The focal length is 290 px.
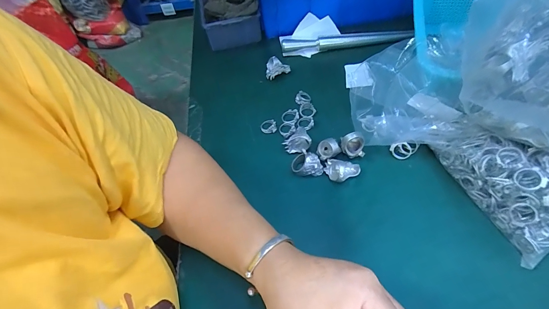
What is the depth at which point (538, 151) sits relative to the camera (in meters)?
0.27

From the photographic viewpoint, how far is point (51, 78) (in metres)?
0.15

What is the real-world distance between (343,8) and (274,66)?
0.16 metres

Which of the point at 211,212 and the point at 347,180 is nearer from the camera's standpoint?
the point at 211,212

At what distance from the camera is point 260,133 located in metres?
0.39

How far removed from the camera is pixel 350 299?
7.03 inches

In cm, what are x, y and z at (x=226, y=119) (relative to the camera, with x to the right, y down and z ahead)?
(-7.0, -5.1, 41.3)

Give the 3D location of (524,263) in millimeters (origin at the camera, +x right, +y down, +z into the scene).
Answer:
(235, 103, 269)

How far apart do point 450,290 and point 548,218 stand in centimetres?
10.8

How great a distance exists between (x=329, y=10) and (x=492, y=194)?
0.36 metres

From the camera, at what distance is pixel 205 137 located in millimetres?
405

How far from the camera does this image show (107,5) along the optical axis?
7.175ft

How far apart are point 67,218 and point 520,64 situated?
0.37 m

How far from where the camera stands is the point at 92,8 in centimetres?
203.2

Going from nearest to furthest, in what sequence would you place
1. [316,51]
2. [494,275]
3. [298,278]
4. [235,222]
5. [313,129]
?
[298,278]
[235,222]
[494,275]
[313,129]
[316,51]

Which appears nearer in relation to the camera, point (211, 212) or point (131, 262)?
point (131, 262)

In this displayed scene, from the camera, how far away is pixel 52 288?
13.7 centimetres

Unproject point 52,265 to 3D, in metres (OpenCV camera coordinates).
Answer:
(-0.109, 0.055, 0.140)

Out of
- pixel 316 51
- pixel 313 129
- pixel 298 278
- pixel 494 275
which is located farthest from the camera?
pixel 316 51

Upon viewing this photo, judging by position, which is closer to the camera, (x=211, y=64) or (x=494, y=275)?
(x=494, y=275)

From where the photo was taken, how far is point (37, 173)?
5.51 inches

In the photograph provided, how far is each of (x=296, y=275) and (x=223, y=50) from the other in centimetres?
42.7
